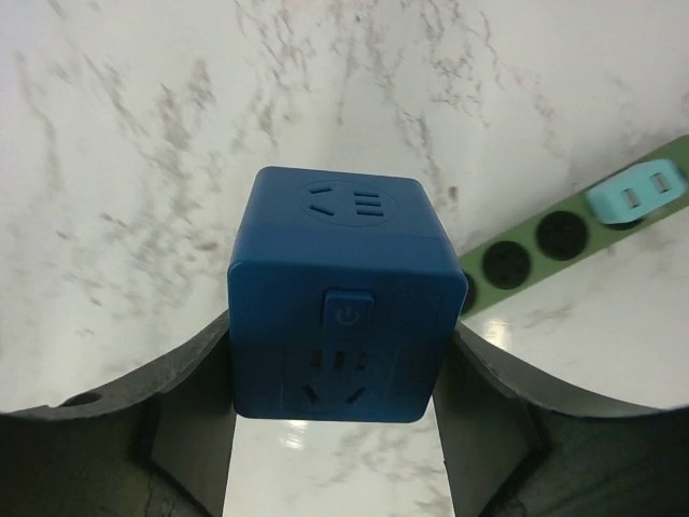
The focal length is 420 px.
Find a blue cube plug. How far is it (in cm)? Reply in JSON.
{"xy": [348, 282], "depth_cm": 10.0}
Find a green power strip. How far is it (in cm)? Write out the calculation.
Position in the image: (512, 263)
Edge pixels: (550, 207), (578, 260)
Apparent span = sqrt((578 - 550)^2 + (260 - 207)^2) = 60 px
Physical span: about 4.4 cm
Depth = focal length * physical span / apparent span = 420 * 4.4 / 60 = 30.8 cm
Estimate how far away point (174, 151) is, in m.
0.43
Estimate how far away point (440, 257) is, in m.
0.10
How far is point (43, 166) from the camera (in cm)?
46.8
